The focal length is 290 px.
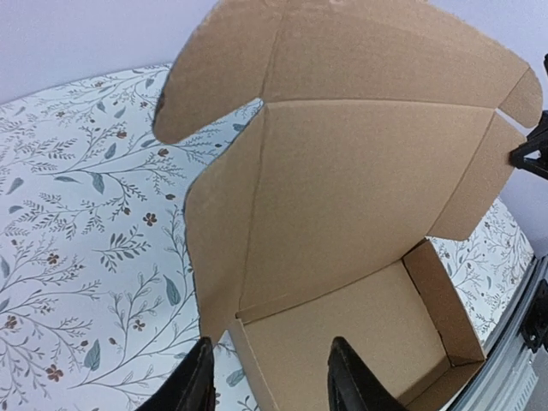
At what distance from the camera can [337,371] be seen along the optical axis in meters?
0.080

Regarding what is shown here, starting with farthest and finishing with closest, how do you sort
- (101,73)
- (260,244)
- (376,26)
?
(101,73) → (260,244) → (376,26)

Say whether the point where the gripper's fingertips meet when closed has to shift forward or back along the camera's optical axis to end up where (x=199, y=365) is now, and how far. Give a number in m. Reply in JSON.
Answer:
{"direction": "back", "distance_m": 0.020}

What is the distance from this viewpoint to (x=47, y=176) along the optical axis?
31.1 centimetres

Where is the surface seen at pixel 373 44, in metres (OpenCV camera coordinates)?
(0.044, -0.068, 0.109)

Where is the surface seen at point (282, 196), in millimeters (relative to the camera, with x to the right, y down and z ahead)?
(6, -3, 160)

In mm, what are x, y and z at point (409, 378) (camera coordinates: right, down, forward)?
(170, 217, 286)

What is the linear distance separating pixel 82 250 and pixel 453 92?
1.234ft

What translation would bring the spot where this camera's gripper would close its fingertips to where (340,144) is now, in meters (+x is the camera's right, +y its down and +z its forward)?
(0.036, -0.083, 0.057)

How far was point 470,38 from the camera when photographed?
12.2cm

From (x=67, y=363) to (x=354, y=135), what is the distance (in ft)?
1.055

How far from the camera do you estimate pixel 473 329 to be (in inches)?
11.05

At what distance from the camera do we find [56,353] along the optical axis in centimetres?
21.1

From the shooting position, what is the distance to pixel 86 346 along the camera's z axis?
227 millimetres

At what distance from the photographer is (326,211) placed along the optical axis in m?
0.192

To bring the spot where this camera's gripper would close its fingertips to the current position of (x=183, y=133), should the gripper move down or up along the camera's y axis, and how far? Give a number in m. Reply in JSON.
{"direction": "up", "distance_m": 0.077}

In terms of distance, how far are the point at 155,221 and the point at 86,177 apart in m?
0.119

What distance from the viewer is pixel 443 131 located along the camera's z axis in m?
0.186

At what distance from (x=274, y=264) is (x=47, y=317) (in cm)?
25.0

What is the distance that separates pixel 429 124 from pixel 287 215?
0.114m

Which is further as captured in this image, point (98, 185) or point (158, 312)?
point (98, 185)

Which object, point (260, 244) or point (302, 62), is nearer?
point (302, 62)

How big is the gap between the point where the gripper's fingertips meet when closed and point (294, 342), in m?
0.216

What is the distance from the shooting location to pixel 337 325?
1.007 feet

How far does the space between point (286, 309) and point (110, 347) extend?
0.627 ft

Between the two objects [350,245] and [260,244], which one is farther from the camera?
[350,245]

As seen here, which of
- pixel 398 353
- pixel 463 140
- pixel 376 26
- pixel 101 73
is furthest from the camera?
pixel 101 73
